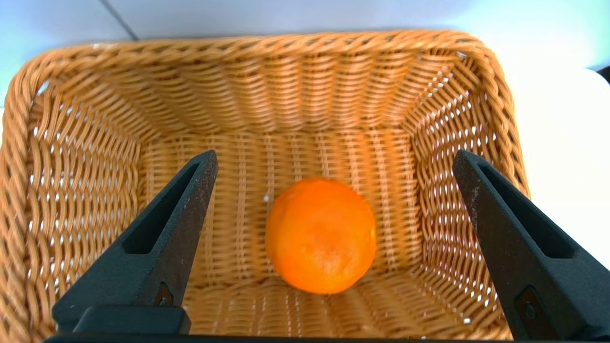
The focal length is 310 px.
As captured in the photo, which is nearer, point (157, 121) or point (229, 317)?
point (229, 317)

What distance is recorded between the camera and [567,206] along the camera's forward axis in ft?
0.913

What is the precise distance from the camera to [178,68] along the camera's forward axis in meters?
0.190

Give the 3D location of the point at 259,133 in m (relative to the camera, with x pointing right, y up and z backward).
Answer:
(-0.039, 0.033, -0.254)

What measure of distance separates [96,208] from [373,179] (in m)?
0.203

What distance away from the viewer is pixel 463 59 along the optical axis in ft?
0.664

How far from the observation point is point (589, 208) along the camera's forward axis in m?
0.279

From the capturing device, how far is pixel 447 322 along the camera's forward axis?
183 mm

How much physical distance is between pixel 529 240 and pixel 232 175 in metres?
0.208

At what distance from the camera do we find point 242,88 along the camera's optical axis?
0.208 metres

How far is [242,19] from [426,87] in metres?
0.136

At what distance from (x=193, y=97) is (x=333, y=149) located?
4.48 inches

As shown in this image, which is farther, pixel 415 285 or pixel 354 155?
pixel 354 155

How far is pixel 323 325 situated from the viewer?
19.1 cm

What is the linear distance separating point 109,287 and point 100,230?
172 millimetres

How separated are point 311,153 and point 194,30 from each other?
122 mm

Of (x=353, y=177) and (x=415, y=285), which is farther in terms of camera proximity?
(x=353, y=177)

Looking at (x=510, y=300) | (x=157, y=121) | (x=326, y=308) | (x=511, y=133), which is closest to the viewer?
(x=510, y=300)

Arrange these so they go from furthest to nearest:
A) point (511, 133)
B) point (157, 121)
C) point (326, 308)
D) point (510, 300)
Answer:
point (157, 121) > point (326, 308) > point (511, 133) > point (510, 300)

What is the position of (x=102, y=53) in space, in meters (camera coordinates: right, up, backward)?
(-0.120, 0.070, -0.179)

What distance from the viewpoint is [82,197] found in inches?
7.73

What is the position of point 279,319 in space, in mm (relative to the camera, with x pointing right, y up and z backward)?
(-17, -93, -197)

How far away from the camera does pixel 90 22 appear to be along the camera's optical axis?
166 millimetres
